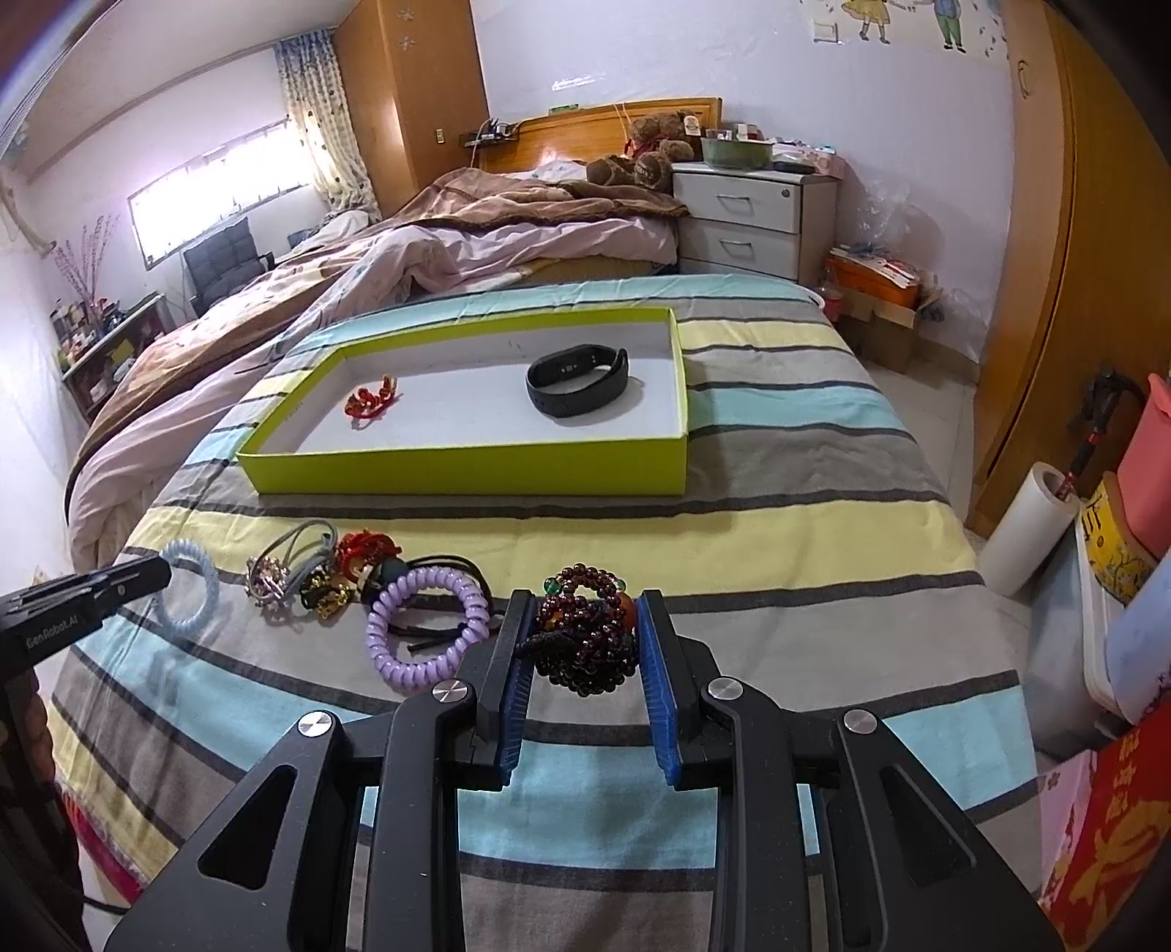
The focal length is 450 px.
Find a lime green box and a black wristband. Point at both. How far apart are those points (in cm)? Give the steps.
Lime green box: at (461, 431), depth ~ 26.5 cm
Black wristband: at (575, 362), depth ~ 28.6 cm
Difference in the image plane ~ 8.4 cm
Depth difference = 28.6 - 26.5 = 2.1 cm
Straight-line distance = sqrt(difference in the image plane**2 + depth difference**2) = sqrt(8.4**2 + 2.1**2) = 8.7 cm
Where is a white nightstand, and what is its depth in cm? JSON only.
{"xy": [758, 222], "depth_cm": 99.6}
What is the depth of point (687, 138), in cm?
113.2
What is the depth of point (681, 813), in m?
0.110
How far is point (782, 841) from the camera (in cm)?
4.2
